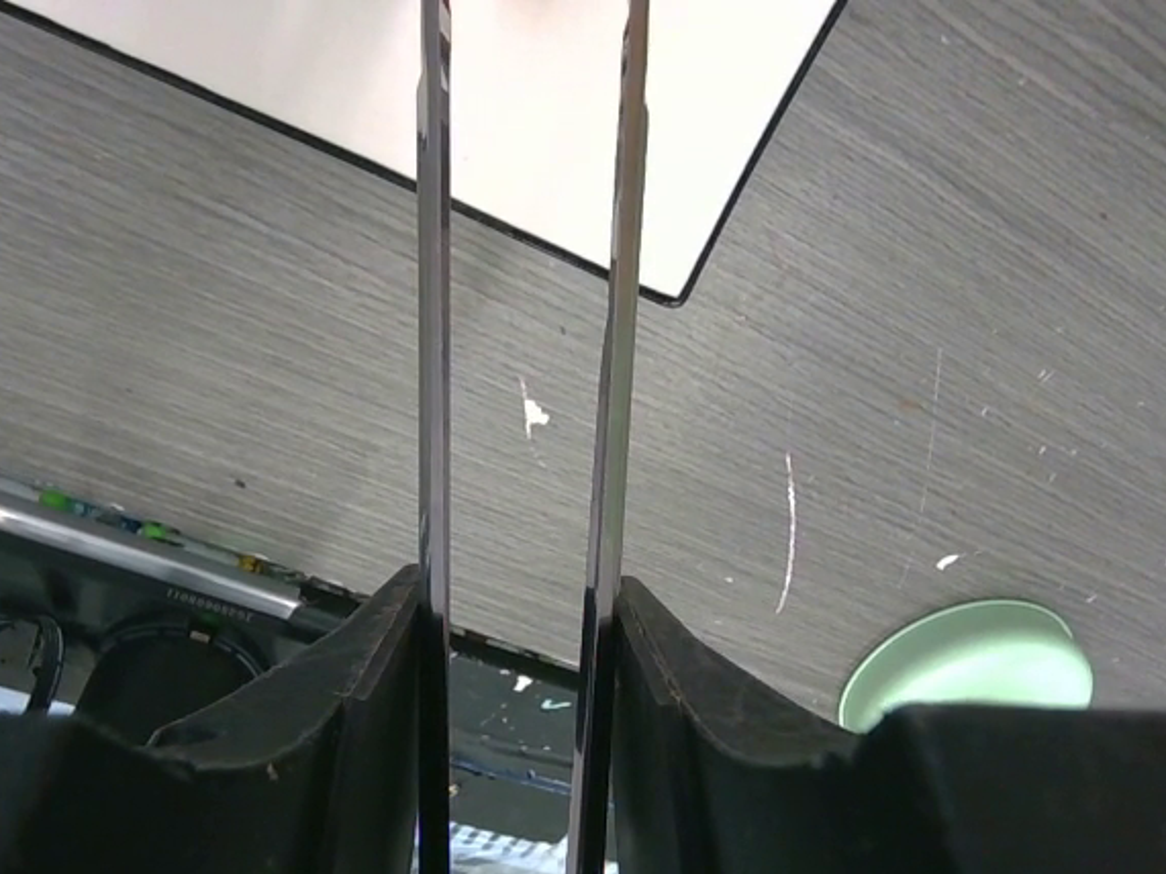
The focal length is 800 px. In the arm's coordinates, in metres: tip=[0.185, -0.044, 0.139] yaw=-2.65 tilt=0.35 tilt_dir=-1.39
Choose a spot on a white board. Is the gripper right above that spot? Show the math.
White board: at (323, 66)
Spot straight below the gripper: (473, 334)
Offset right in the image ≈ -0.037 m
Offset up in the image ≈ 0.079 m
Image right, in the arm's axes = (cos(yaw), sin(yaw)) = (cos(-2.65), sin(-2.65)) = (-0.882, -0.472)
Image up, in the arm's axes = (-sin(yaw), cos(yaw)) = (0.472, -0.882)
Move = offset right * image right + offset up * image up = -0.037 * (-0.882, -0.472) + 0.079 * (0.472, -0.882) = (0.070, -0.052) m
Goal = tip + move = (0.185, -0.044) + (0.070, -0.052) = (0.255, -0.096) m
Distance to move = sqrt(0.070^2 + (-0.052)^2) = 0.087 m
Lined up (within 0.02 m)? 0.087 >= 0.02, so no
